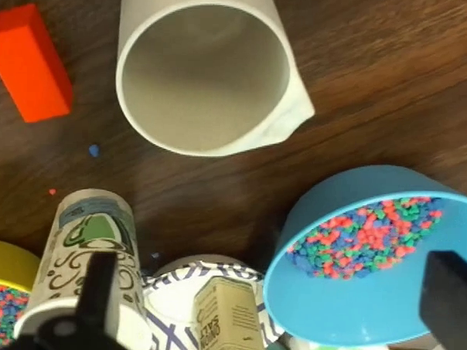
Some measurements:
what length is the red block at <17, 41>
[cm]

6.5

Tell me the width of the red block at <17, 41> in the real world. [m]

0.037

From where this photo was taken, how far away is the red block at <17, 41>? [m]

0.314

